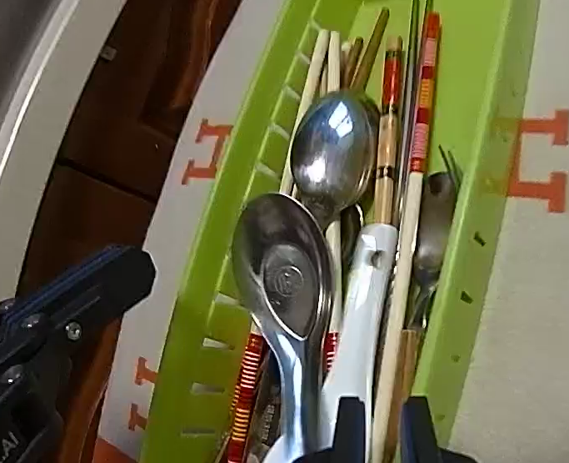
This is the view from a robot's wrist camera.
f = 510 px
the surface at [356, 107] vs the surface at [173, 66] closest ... The surface at [356, 107]
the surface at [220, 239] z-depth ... 22 cm
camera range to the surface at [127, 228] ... 42 cm
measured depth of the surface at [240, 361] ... 23 cm
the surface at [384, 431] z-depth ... 16 cm
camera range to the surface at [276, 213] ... 20 cm
